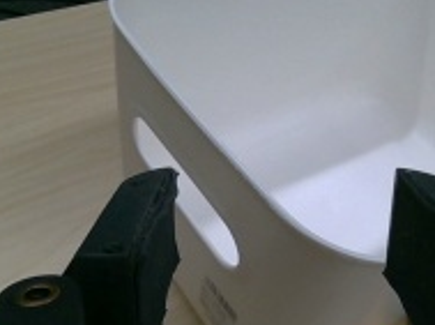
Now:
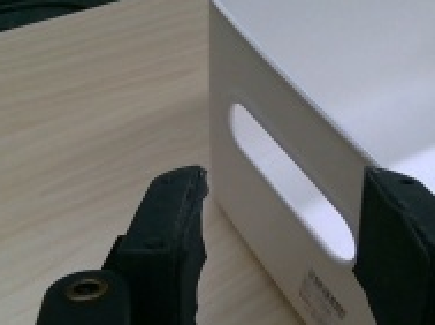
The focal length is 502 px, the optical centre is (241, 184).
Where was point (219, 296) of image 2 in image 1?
hidden
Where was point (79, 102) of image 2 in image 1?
out of view
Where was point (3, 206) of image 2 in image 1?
out of view
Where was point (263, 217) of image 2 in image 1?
hidden
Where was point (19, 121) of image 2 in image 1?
out of view
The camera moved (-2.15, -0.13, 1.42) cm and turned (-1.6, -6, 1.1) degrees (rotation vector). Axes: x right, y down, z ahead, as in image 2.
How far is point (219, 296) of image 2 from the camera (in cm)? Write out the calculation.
Match in image 1: hidden, so can't triangulate
Depth by eye ≈ 28.0 cm
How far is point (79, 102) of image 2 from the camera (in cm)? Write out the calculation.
Match in image 1: out of view, so can't triangulate
Depth by eye ≈ 36.3 cm
